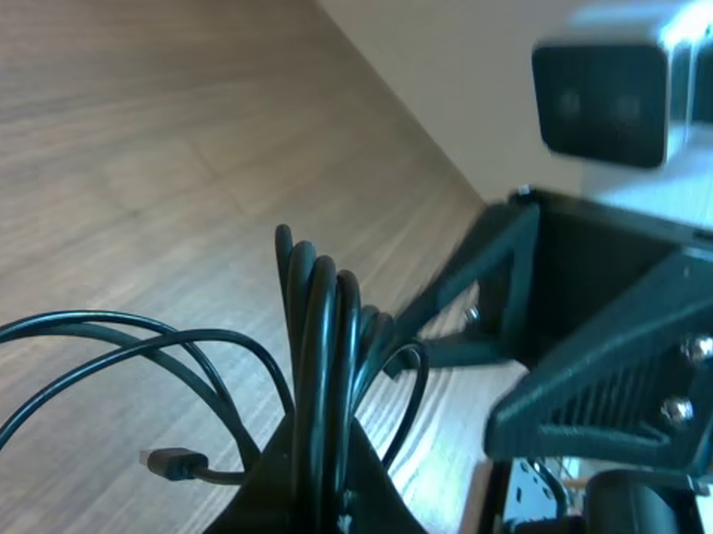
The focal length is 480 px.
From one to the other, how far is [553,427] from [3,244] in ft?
1.03

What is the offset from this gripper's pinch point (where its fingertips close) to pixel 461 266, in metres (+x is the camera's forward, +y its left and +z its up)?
(0.070, -0.042, 0.034)

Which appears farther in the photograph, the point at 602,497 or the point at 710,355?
the point at 602,497

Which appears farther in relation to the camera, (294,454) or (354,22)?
(354,22)

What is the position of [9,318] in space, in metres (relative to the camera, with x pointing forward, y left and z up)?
(0.263, 0.200, -0.030)

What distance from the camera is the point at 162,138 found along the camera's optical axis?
412 mm

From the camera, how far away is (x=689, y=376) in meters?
0.14

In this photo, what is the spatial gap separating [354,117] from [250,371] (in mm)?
436

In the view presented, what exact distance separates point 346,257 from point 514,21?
0.47 metres

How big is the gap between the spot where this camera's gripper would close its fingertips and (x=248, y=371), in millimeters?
274

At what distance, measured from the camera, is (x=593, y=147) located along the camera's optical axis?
15.9cm

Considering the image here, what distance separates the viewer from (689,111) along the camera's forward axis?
0.14 meters

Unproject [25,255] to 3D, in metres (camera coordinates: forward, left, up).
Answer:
(0.286, 0.207, 0.007)

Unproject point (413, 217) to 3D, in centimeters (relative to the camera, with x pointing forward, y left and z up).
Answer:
(64.5, -7.4, 6.6)

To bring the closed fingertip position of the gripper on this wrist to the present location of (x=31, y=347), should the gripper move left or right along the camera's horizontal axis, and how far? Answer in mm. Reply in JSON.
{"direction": "left", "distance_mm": 180}

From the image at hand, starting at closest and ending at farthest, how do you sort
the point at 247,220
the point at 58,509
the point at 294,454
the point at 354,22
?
1. the point at 294,454
2. the point at 58,509
3. the point at 247,220
4. the point at 354,22

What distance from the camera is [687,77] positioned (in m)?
0.13

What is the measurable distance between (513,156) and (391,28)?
28.6 cm

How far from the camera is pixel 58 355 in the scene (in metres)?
0.27

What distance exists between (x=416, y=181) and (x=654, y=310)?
1.941 ft

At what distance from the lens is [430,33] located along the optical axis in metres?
0.77

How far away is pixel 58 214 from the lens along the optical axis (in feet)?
1.03

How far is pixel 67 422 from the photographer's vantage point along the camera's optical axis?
258 mm

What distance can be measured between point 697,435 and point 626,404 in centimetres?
2.4

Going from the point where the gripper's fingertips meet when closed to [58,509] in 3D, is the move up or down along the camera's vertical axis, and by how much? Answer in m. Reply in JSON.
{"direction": "down", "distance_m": 0.092}

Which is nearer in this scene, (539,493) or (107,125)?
(107,125)

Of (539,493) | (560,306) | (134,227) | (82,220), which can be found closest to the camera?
(560,306)
